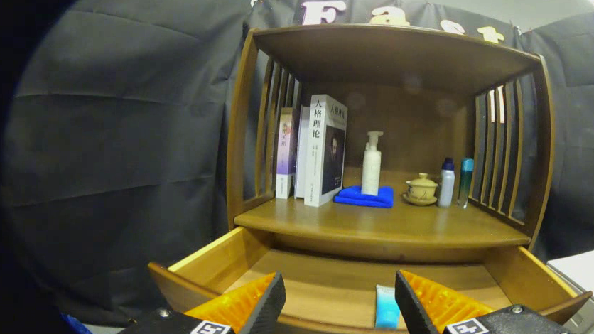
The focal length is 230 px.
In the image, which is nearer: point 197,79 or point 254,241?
point 254,241

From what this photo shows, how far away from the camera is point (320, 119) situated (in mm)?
472

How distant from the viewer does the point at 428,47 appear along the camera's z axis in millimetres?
314

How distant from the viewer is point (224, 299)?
0.100m

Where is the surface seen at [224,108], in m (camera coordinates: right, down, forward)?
(-0.348, -0.314, 1.034)

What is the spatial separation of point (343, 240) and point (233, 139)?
0.247 m

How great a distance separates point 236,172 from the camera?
0.380 m

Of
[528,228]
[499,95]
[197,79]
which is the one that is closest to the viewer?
[528,228]

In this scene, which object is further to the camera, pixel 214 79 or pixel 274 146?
pixel 214 79

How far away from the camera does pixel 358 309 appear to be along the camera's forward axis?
274 mm

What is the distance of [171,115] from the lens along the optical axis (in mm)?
844

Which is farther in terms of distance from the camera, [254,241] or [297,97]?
[297,97]

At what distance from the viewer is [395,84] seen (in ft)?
1.896

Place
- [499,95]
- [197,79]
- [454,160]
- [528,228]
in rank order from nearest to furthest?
[528,228] → [499,95] → [454,160] → [197,79]

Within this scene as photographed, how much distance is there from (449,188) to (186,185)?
37.25 inches

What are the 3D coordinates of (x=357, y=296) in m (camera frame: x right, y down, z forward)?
(0.086, 0.236, 0.306)

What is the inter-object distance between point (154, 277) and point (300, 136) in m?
0.434

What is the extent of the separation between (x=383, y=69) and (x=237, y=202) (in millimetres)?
456

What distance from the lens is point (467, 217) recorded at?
0.384 meters

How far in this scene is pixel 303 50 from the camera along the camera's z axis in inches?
16.49

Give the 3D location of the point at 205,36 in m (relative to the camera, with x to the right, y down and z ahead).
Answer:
(-0.491, -0.739, 0.922)

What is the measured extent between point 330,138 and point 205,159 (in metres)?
0.656

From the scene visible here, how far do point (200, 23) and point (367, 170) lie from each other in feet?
3.724
